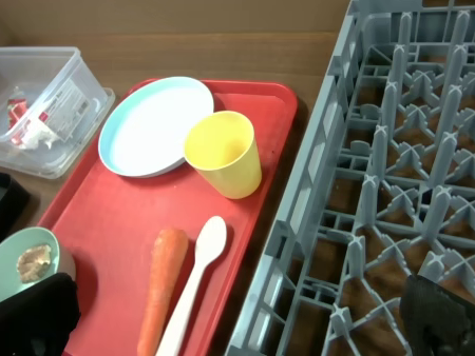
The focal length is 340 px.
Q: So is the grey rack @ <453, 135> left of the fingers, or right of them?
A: Right for the grey rack @ <453, 135>.
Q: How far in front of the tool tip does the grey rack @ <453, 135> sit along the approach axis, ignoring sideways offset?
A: Around 18.3cm forward.
